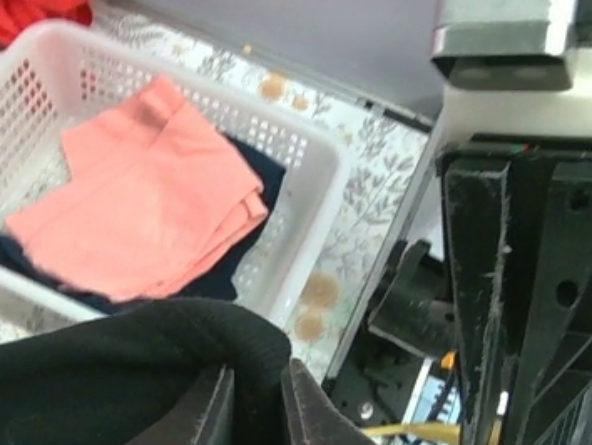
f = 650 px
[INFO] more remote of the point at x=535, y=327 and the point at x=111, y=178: the point at x=111, y=178
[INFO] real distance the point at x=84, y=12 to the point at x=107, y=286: 36.3 centimetres
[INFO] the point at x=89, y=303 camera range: 52.4 centimetres
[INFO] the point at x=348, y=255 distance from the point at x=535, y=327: 45.7 centimetres
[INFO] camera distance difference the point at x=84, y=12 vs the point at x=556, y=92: 52.7 centimetres
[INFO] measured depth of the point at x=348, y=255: 69.1 centimetres
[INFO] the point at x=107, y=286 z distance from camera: 56.8 centimetres
